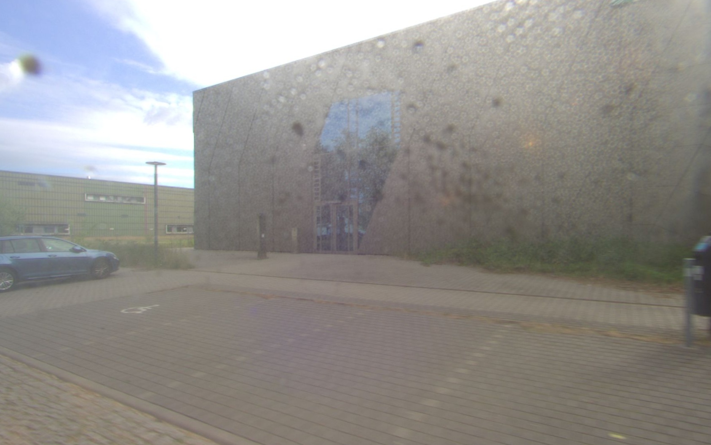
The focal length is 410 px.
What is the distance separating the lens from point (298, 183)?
22113mm

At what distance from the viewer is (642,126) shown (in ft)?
46.6

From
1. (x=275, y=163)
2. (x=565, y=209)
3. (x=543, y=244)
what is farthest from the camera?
(x=275, y=163)

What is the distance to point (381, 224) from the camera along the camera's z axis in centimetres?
1939

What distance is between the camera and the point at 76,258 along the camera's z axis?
41.3 feet

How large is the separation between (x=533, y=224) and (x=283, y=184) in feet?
42.1

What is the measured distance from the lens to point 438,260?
15435 millimetres

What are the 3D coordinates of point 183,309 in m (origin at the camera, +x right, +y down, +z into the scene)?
(-3.47, 1.69, 8.22)

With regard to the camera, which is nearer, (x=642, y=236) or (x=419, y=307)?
(x=419, y=307)

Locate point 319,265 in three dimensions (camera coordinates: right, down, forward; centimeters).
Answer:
(-137, 158, 1578)

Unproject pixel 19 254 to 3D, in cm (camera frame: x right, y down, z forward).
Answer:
(-943, 87, 1133)

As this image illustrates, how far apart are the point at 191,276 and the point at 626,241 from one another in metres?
13.1

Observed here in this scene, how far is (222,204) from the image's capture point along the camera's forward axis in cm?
2542

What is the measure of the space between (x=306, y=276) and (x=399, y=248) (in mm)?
6961

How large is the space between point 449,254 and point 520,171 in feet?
13.8

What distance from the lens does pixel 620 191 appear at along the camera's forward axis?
1451cm

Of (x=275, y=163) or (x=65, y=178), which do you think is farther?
(x=65, y=178)

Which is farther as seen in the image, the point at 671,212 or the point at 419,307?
the point at 671,212

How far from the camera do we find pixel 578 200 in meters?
15.2

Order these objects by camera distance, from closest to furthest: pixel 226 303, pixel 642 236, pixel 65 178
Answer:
pixel 226 303, pixel 642 236, pixel 65 178

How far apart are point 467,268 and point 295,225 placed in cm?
1093

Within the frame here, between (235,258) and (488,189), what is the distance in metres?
11.9

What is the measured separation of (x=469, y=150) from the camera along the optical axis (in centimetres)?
1725
